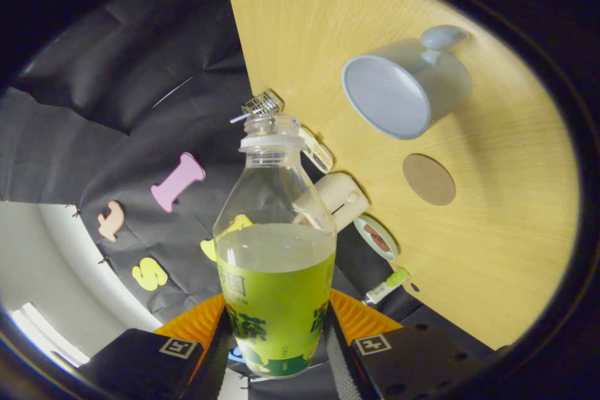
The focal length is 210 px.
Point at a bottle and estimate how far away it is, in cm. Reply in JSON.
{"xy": [273, 228], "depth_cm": 8.1}
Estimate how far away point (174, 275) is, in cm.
84.1
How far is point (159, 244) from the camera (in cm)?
82.6
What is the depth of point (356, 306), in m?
0.097
